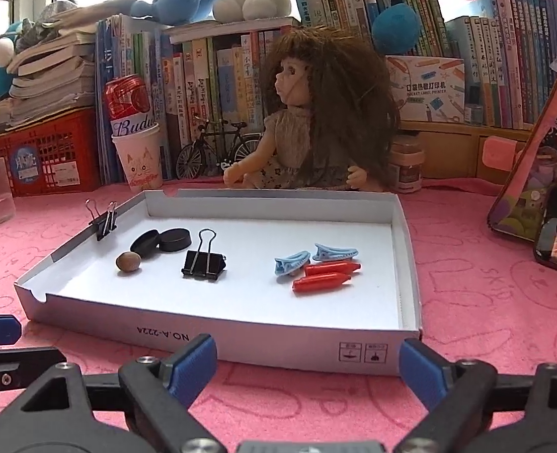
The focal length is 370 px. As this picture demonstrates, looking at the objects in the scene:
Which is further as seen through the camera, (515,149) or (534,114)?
(534,114)

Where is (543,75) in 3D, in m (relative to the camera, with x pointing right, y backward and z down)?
(0.413, -0.454, -0.251)

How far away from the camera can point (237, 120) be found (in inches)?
23.66

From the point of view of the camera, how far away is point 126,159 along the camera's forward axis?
54.4 cm

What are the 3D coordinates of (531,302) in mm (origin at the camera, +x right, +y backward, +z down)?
(201, -246, 59)

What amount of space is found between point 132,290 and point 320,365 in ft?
0.592

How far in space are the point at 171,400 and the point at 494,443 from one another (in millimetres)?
64

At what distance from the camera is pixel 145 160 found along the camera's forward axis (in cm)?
55.2

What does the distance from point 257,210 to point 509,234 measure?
28.3 cm

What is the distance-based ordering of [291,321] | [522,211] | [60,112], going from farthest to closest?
[60,112] > [522,211] > [291,321]

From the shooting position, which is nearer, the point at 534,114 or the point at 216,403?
the point at 216,403

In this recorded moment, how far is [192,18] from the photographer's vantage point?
59.4 centimetres

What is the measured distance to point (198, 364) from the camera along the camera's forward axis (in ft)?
0.367

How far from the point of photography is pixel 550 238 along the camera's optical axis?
0.290 m

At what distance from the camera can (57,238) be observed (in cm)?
42.6

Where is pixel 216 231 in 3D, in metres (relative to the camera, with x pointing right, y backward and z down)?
(-0.066, -0.400, 0.005)

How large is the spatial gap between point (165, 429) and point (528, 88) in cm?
63.3

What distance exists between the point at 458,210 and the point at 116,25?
0.604 m

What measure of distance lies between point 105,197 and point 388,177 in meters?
0.438

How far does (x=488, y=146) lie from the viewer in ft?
1.214

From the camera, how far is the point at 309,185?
0.475 meters

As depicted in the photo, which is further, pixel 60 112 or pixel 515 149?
pixel 60 112

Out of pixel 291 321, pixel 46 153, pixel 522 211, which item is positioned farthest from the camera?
pixel 46 153
